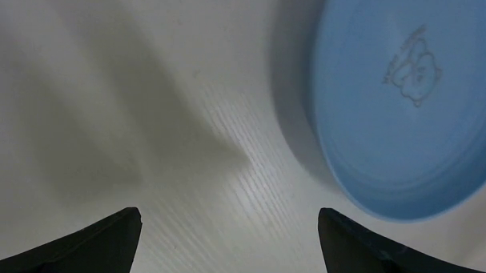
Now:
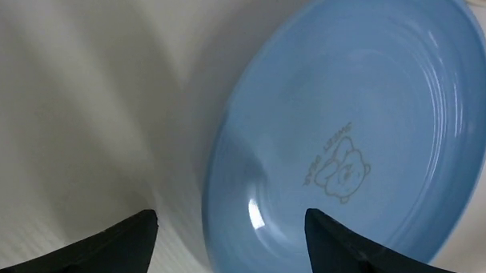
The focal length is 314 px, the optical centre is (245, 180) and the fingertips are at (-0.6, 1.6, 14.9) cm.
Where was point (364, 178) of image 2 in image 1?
[436, 81]
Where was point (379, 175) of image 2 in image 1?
[449, 79]
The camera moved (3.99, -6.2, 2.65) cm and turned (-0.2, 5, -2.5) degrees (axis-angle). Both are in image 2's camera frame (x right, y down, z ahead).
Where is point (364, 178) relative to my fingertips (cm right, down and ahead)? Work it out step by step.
In image 1: (436, 81)
Lens distortion: small
With the camera's turn undone = (436, 81) rotated by (0.2, -5, 2.5) degrees = (404, 92)
Disparity in y = 92 − 178 = -86 px
Pixels from centre = 92 − 180 = -88 px
Depth = (focal length × move down − pixels from centre × move ahead) / disparity = (314 × (-6.2) − (-88) × 2.65) / (-86) = (-1946.8 − (-233.2)) / (-86) = -1713.6 / (-86) = 19.9 cm
Right of the camera = (x − centre x) × depth / focal length = (364 − 245) × 19.9 / 314 = 7.5 cm
Down from the camera = (y − centre y) × depth / focal length = (178 − 180) × 19.9 / 314 = -0.1 cm
From the fingertips = (right, down, depth) − fingertips = (7.5, -0.1, 19.9) − (-0.6, 1.6, 14.9) = (8.1, -1.7, 5.0) cm
Would the fingertips close on that exact spot? no
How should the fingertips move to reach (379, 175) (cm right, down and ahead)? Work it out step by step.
In image 1: (449, 79)
Lens distortion: small
With the camera's turn undone = (449, 79) rotated by (0.2, -5, 2.5) degrees = (416, 91)
Disparity in y = 91 − 175 = -84 px
Pixels from centre = 91 − 180 = -89 px
Depth = (focal length × move down − pixels from centre × move ahead) / disparity = (314 × (-6.2) − (-89) × 2.65) / (-84) = (-1946.8 − (-235.85)) / (-84) = -1710.95 / (-84) = 20.4 cm
Right of the camera = (x − centre x) × depth / focal length = (379 − 245) × 20.4 / 314 = 8.7 cm
Down from the camera = (y − centre y) × depth / focal length = (175 − 180) × 20.4 / 314 = -0.3 cm
From the fingertips = (right, down, depth) − fingertips = (8.7, -0.3, 20.4) − (-0.6, 1.6, 14.9) = (9.3, -1.9, 5.5) cm
Would the fingertips close on that exact spot? no
